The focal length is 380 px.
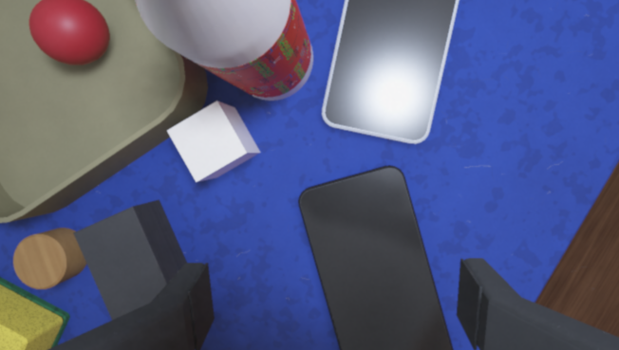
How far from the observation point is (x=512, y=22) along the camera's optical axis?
240 millimetres

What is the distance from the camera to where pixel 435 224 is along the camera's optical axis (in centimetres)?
25.4

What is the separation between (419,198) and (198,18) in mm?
184

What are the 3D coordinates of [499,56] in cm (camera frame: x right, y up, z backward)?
(12.7, 7.9, -24.3)

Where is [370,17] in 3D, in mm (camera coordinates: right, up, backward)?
(41, 103, -242)

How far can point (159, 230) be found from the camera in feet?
0.84

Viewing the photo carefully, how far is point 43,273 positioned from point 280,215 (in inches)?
6.28

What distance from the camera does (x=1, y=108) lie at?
10.94 inches

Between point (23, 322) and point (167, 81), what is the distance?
0.605 feet

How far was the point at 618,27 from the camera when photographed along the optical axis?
9.20 inches

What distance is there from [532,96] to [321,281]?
0.613 feet

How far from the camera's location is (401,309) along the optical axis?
0.25 meters

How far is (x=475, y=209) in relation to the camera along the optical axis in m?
0.25

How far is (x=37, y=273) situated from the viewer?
0.852 ft
